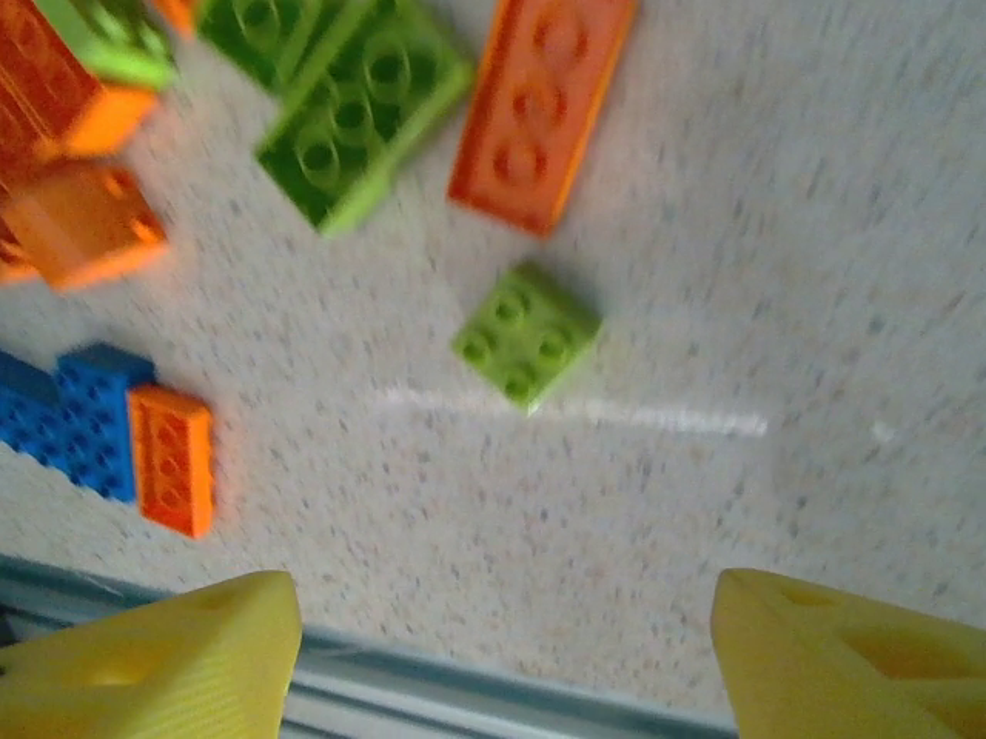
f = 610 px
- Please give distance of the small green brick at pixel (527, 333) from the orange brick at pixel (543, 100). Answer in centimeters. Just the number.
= 6.1
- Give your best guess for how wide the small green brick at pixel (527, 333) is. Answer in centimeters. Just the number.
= 3.0
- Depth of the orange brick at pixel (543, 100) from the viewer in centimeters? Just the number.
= 15.5
